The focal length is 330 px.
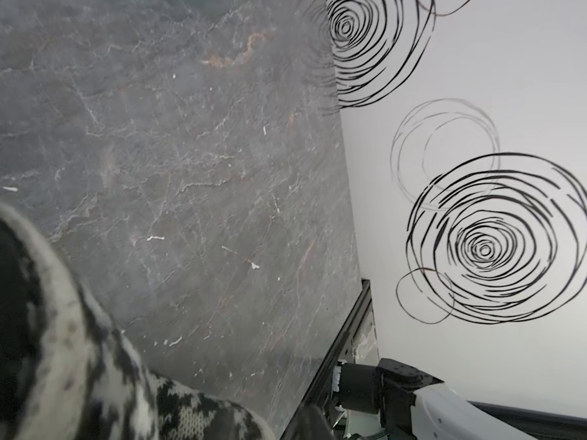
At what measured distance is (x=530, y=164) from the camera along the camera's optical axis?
2.070 feet

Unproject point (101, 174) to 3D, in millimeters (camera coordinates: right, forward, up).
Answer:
(-117, 193, 26)

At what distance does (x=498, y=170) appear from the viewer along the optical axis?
0.65 metres

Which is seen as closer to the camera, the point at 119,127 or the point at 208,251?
the point at 119,127

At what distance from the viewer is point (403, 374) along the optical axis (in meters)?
0.47

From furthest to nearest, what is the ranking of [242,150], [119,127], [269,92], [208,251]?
[269,92] → [242,150] → [208,251] → [119,127]

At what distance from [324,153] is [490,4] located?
37.5cm

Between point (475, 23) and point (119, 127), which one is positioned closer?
point (119, 127)

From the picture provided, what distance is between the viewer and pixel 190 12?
0.28 meters

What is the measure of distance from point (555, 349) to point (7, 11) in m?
0.89

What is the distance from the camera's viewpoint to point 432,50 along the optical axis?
26.01 inches

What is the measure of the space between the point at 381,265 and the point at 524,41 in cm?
45.9

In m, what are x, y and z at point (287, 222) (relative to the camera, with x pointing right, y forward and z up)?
(-0.010, 0.429, -0.004)

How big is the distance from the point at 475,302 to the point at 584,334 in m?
0.18

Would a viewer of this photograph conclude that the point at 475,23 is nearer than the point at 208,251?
No

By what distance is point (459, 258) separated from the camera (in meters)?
0.71

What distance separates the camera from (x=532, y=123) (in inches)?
24.35

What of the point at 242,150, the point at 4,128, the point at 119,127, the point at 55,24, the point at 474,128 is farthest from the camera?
the point at 474,128

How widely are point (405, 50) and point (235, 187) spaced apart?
52.6 cm

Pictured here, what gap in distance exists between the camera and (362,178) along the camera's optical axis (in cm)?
75.6

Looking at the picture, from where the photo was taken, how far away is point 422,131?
69.1 centimetres

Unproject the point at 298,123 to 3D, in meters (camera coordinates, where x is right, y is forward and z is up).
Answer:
(0.005, 0.485, 0.129)

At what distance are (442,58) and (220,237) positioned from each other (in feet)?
1.90
